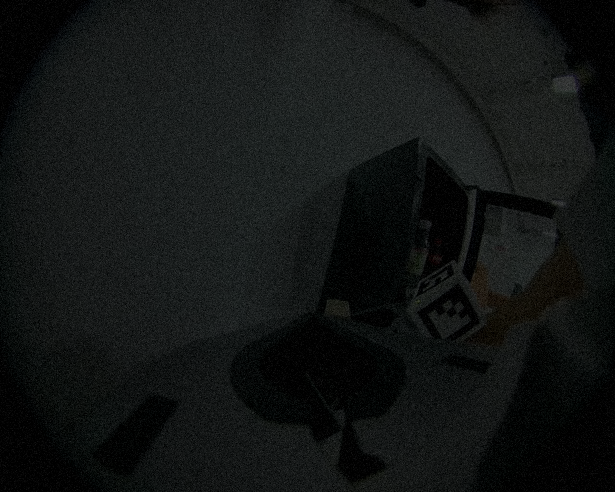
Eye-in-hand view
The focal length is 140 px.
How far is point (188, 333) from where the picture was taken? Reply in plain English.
Close to 42.5 cm.
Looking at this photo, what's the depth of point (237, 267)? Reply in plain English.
46.5 cm or so.
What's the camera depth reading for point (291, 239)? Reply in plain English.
Somewhere near 52.2 cm.
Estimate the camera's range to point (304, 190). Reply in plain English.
50.2 cm.
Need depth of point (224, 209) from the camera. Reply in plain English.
It's roughly 42.1 cm from the lens.
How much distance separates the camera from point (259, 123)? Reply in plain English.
About 40.2 cm from the camera.
